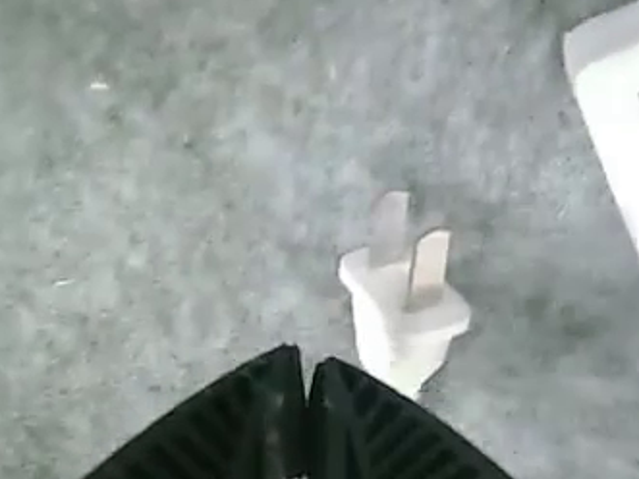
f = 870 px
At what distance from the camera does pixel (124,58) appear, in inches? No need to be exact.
6 inches.
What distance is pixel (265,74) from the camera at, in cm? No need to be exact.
15 centimetres.
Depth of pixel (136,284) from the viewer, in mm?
172 millimetres.
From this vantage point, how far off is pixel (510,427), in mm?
176 millimetres.
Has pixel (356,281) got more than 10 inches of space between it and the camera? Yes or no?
No.
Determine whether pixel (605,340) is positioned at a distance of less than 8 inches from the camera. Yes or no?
Yes.
